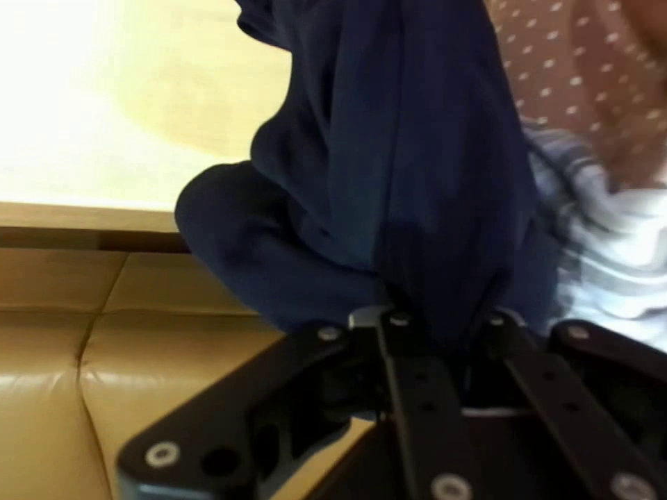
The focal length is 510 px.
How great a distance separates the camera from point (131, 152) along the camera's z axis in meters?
0.622

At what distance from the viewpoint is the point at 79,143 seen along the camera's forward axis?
2.005ft

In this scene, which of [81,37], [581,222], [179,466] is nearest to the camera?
[179,466]

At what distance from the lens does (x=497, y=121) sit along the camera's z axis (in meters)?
0.136

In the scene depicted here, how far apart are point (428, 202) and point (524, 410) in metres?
0.059

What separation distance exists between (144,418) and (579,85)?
83.8 centimetres

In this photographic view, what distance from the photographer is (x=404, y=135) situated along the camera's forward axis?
5.40 inches

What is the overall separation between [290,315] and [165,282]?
0.803 metres

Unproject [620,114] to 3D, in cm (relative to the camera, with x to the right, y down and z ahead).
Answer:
(11.1, -5.2, 19.8)

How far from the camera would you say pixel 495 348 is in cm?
12.1

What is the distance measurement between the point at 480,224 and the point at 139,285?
859 mm

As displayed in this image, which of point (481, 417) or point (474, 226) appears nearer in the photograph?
point (481, 417)

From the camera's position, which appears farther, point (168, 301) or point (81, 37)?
point (168, 301)

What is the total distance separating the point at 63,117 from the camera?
0.593 m

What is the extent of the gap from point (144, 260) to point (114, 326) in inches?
6.65

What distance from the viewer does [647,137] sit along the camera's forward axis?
0.185 meters

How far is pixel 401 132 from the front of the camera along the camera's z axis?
0.137 metres

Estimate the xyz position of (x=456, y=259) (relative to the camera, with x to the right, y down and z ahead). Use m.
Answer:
(0.033, 0.002, 0.137)

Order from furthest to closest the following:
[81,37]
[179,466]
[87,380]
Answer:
1. [87,380]
2. [81,37]
3. [179,466]

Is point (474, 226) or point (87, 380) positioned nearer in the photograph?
point (474, 226)

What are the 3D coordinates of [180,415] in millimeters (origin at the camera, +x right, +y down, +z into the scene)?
(-28, 30, 93)

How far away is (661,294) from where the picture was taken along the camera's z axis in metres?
0.191

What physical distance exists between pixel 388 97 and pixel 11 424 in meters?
0.939
